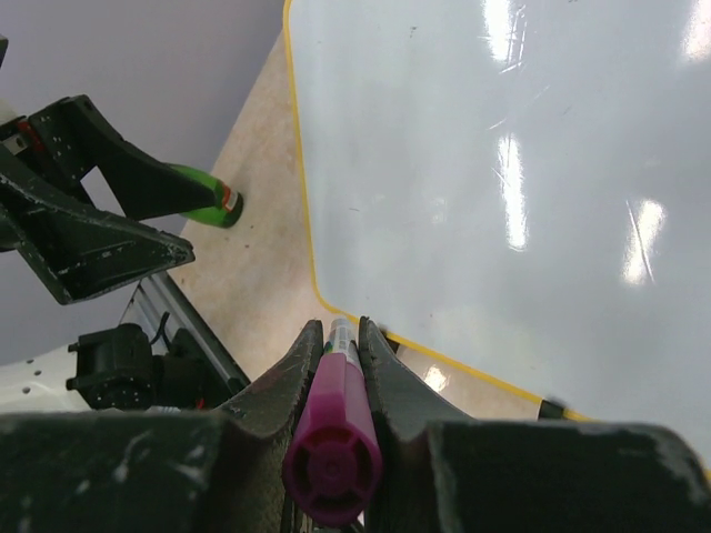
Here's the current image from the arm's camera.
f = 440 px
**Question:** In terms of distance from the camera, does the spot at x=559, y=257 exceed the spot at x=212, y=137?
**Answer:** no

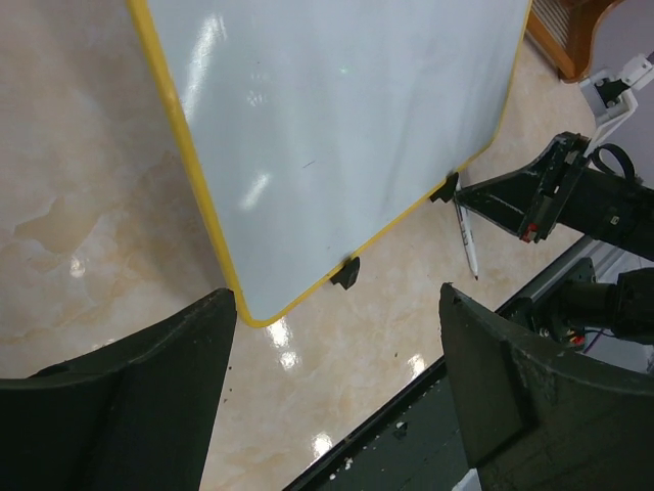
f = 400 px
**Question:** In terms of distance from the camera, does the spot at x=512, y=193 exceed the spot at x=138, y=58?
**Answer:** yes

